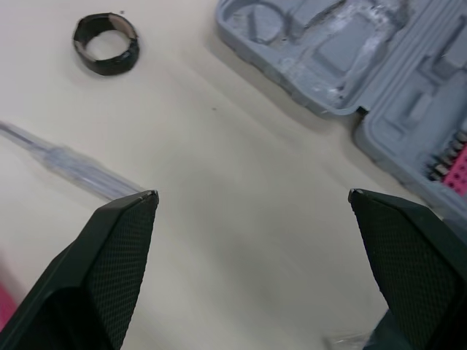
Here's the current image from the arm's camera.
What's the depth of the black tape roll in this frame? Round it.
~20 cm
I'm curious how wide the black tape roll is. Round it.
~4 cm
